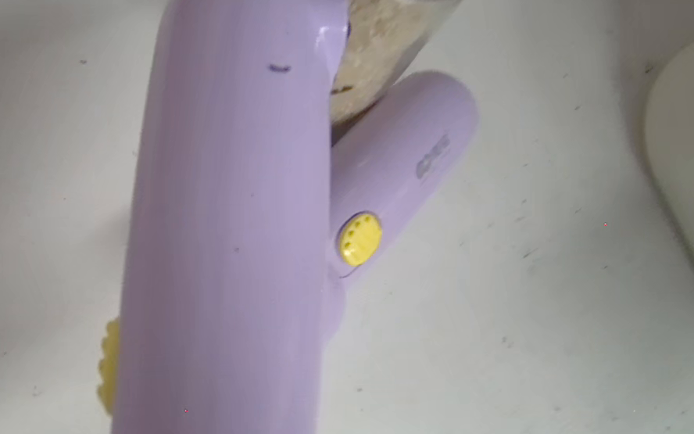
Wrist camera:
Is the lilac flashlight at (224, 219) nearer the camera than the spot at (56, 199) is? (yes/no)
Yes

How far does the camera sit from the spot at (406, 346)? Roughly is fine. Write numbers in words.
Nine inches

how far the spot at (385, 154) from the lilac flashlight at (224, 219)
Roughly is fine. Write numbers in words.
Four inches

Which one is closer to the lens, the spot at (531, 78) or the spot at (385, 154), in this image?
The spot at (385, 154)

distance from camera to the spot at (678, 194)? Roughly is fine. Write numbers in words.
Twelve inches

